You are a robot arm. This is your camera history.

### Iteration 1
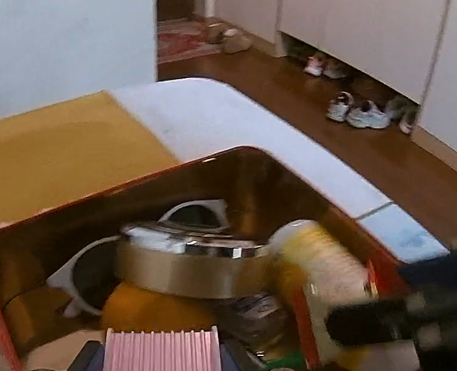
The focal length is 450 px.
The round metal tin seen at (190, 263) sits 18.8 centimetres from the camera.

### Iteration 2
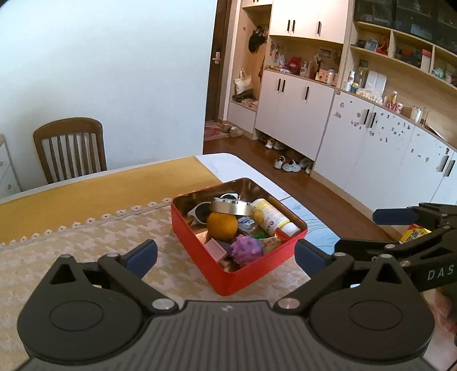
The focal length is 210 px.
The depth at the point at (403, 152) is 125.8 centimetres.
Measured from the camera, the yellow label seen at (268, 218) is 37.7 centimetres away.

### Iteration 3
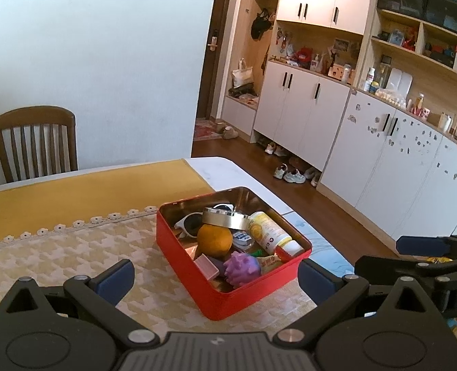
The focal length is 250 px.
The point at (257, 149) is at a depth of 276.6 centimetres.
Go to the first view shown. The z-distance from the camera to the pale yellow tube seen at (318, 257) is 22.8 centimetres.
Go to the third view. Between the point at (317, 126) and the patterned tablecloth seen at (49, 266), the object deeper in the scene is the point at (317, 126).
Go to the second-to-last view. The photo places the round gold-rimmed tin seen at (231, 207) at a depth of 35.2 centimetres.
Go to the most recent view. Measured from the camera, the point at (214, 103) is 316.6 centimetres away.
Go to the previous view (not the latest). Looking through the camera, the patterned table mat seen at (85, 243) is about 32.6 centimetres away.
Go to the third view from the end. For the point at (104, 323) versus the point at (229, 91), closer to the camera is the point at (104, 323).
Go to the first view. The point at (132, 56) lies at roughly 122.2 centimetres from the camera.
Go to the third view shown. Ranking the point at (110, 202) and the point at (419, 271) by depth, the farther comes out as the point at (110, 202).
